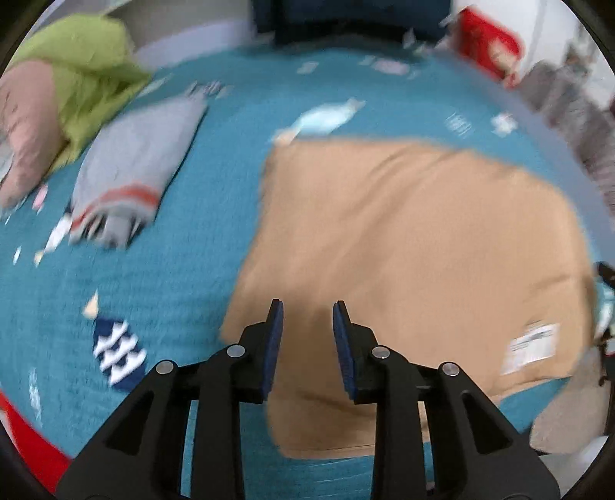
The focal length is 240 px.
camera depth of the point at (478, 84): 471 millimeters
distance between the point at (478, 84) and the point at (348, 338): 870 millimeters
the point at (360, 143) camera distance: 225 millimeters
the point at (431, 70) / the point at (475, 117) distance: 309 millimeters
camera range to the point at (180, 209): 242 millimeters
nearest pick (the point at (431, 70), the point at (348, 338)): The point at (348, 338)
